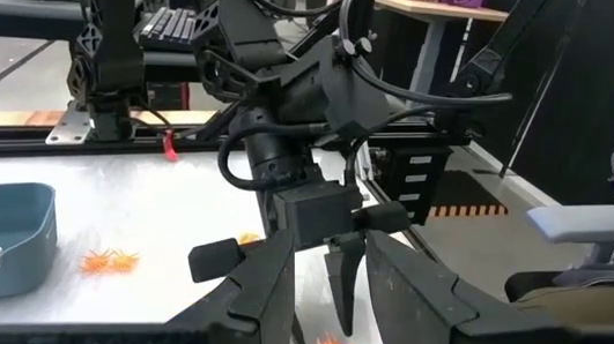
How far away does the spot at pixel x=102, y=132 sit from the point where this was shot?
Answer: 0.5 m
How far away does the spot at pixel x=399, y=170 sit from the point where this was shot?
Answer: 0.7 m
How far away does the spot at pixel x=465, y=193 sit from the point where this was shot?
Answer: 2.2 m
How far away does the spot at pixel x=549, y=42 sit from the point where this was shot?
Answer: 2.1 m
